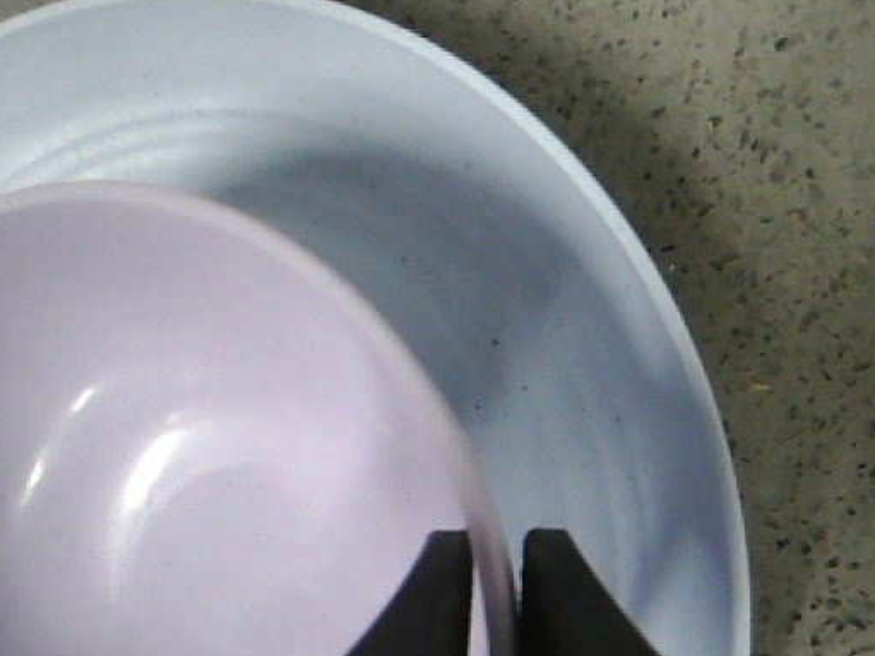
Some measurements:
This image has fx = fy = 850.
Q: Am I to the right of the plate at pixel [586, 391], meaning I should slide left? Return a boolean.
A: False
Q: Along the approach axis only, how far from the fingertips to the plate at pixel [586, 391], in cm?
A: 3.6 cm from the fingertips.
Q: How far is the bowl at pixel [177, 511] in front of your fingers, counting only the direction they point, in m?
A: Around 0.050 m to go.
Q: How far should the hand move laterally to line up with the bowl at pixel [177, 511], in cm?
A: 6.5 cm to the left.
